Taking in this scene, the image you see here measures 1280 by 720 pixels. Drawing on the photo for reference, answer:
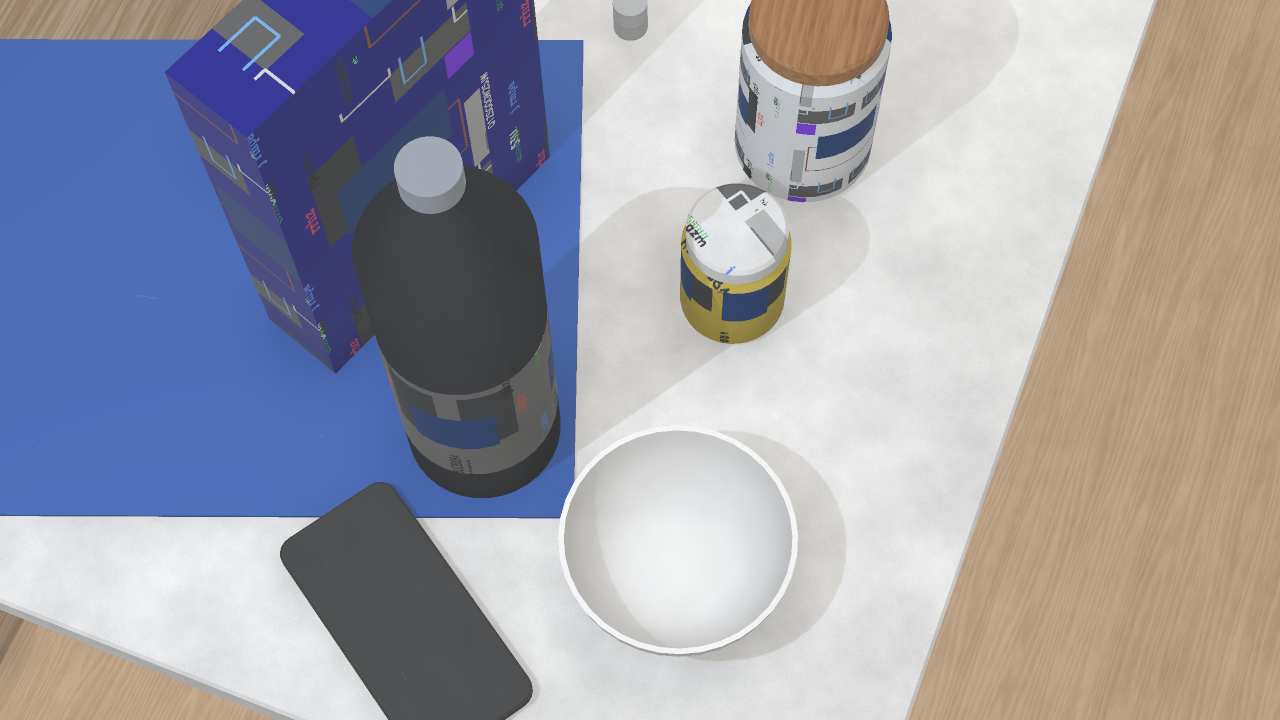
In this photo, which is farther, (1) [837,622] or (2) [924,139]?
(2) [924,139]

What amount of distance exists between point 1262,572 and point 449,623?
1233 millimetres

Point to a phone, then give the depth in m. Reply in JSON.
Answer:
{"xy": [403, 613], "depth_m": 1.131}

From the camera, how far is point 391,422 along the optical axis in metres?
1.19

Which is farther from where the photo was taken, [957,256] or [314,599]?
[957,256]

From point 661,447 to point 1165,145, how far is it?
4.376ft

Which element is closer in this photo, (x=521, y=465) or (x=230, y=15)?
(x=230, y=15)

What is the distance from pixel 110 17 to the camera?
1.83 m

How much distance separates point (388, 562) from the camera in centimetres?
114.3

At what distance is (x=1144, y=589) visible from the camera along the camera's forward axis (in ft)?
6.91

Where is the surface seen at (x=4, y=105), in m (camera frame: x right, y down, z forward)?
(-0.391, -0.157, 1.269)

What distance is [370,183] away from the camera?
1.07m

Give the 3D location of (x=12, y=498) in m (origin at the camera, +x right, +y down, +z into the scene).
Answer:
(-0.356, 0.079, 1.168)

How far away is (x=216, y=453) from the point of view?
1.18 metres

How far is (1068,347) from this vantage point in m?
2.21

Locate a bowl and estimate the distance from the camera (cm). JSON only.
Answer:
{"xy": [678, 540], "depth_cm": 115.3}

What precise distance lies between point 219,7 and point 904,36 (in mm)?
970

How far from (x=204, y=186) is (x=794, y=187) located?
14.00 inches

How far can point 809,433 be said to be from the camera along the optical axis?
1182mm
